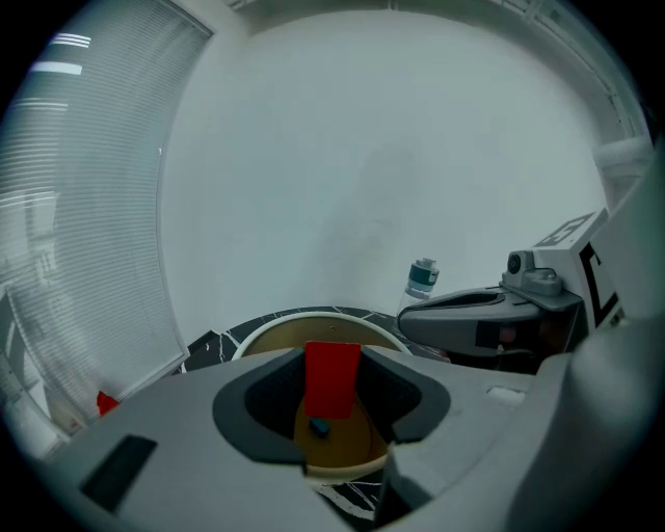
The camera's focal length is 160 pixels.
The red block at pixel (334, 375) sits 3.8 inches from the camera.
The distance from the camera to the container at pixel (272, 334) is 7.0 inches.
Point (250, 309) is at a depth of 34.6 inches.
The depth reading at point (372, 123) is 20.4 inches.
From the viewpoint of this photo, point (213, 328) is 40.8 inches away.
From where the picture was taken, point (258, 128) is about 24.3 inches away.
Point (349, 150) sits 22.3 inches from the camera.
